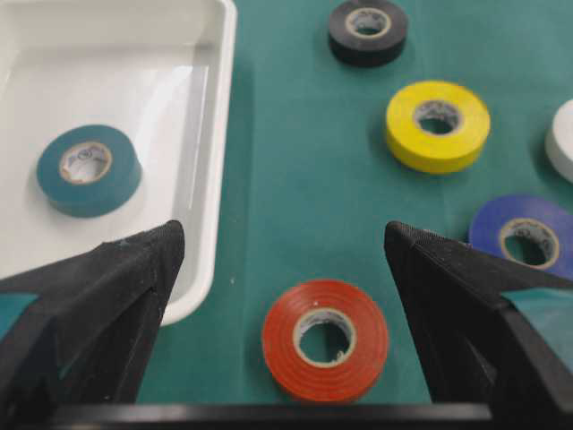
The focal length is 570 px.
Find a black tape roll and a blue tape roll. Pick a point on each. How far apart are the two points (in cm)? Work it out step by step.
Black tape roll: at (367, 29), depth ≈ 49.6 cm
Blue tape roll: at (88, 172), depth ≈ 42.7 cm
Difference in the image plane ≈ 25.6 cm
Depth difference = 49.6 - 42.7 = 6.9 cm
Total distance = sqrt(difference in the image plane^2 + depth difference^2) = sqrt(25.6^2 + 6.9^2) = 26.5 cm
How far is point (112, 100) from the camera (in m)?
0.469
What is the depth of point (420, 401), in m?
0.331
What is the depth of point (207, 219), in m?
0.356
